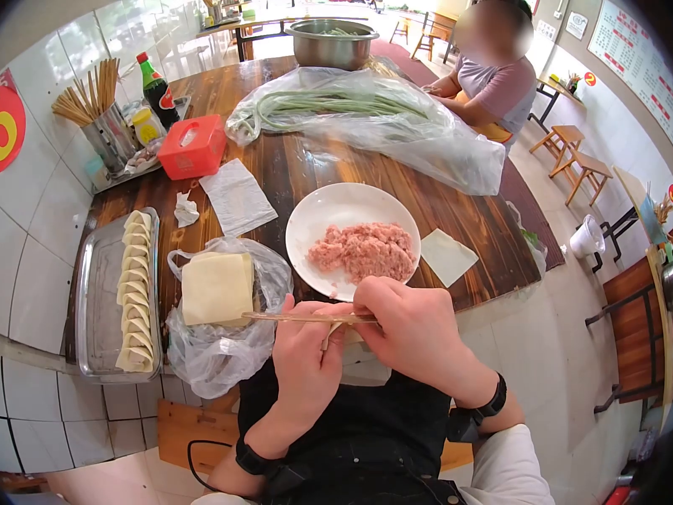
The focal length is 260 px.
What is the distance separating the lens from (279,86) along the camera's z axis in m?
0.540

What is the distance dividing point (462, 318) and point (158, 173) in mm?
1396

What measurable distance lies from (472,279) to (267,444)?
15.27 inches

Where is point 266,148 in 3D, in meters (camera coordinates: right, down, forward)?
(-0.144, -0.217, 0.496)

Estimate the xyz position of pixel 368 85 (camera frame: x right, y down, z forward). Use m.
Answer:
(0.085, -0.412, 0.540)

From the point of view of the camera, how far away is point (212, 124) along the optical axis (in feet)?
1.379

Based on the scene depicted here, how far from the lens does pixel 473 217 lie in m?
0.454

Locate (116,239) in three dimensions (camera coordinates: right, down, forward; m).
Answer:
(-0.418, -0.027, 0.360)

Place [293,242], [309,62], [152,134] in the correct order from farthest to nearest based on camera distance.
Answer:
1. [309,62]
2. [152,134]
3. [293,242]

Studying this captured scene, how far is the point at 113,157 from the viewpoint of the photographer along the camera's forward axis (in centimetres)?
41.9

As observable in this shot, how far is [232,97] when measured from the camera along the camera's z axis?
587mm

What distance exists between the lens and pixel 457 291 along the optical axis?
0.381 m

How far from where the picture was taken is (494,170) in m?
0.449

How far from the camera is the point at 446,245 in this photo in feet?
1.352

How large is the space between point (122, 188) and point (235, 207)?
32.9 centimetres

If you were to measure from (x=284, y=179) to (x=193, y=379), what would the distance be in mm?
363

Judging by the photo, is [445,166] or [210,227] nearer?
[210,227]

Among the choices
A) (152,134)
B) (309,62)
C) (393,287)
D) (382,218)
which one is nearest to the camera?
(393,287)

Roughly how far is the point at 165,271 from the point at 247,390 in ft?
1.098

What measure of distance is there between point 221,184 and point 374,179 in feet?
0.946

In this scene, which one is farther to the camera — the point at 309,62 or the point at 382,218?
the point at 309,62

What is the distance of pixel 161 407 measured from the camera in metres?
0.522

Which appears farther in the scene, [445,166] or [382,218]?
[445,166]
